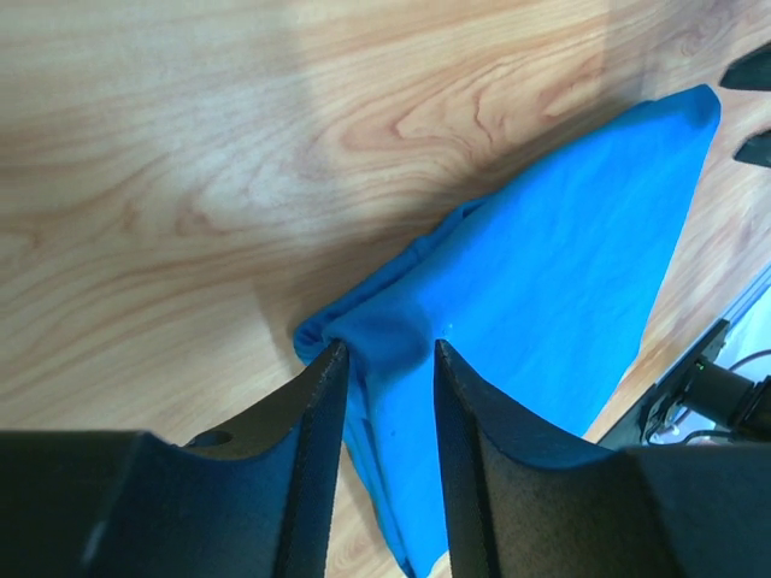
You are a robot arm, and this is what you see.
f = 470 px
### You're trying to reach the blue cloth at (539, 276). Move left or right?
right

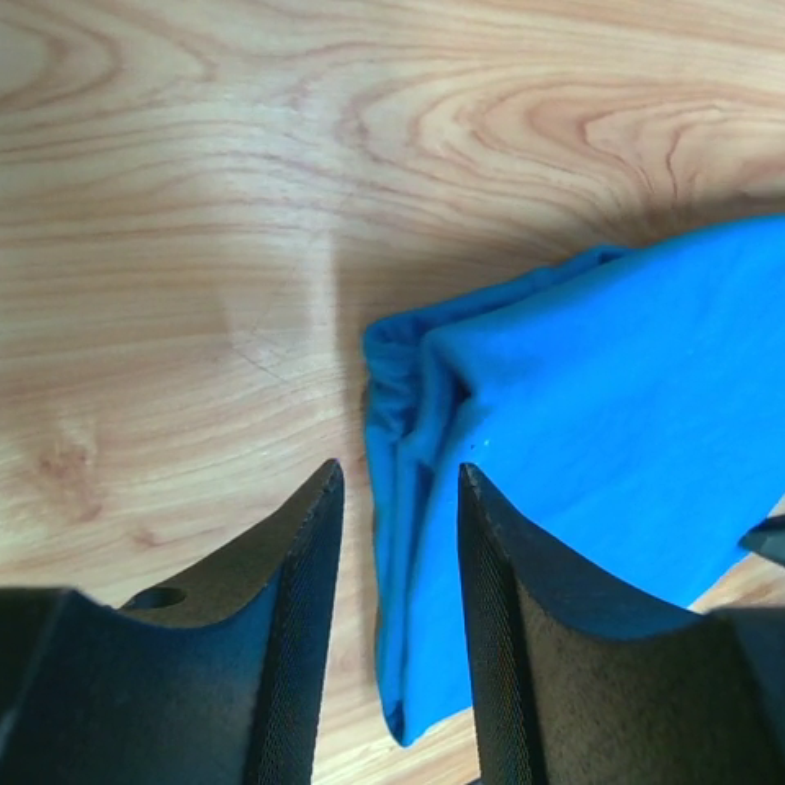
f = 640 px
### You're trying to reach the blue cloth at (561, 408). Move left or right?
right

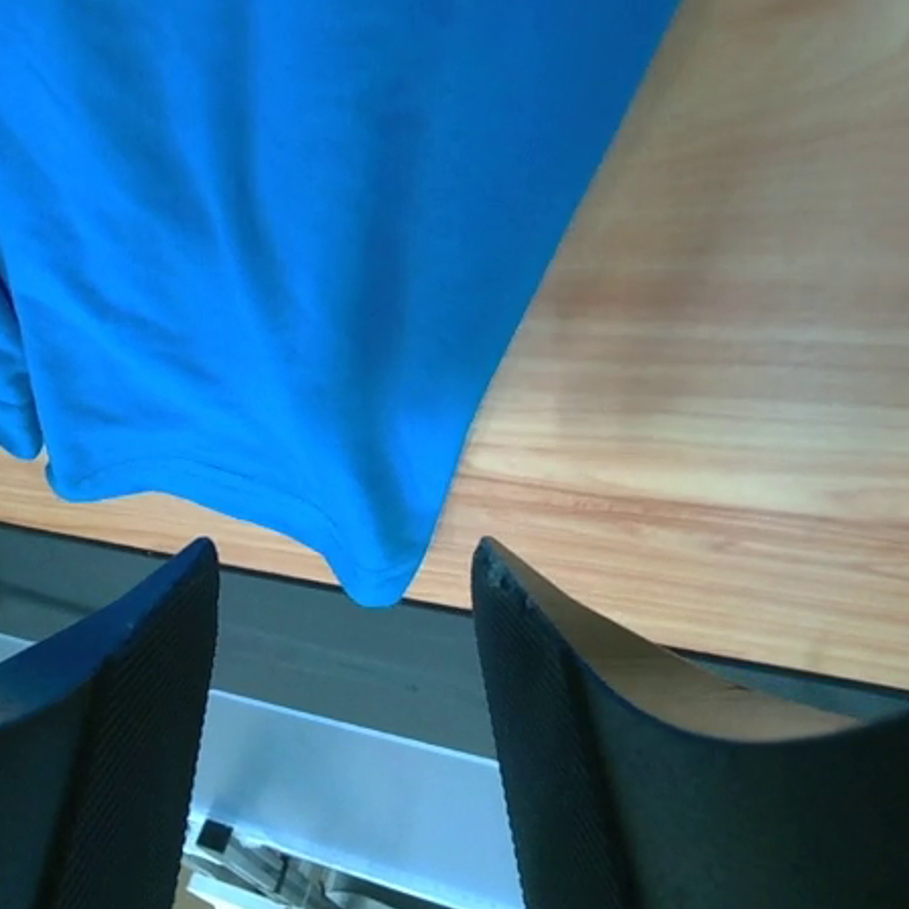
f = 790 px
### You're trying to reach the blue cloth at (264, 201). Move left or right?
left

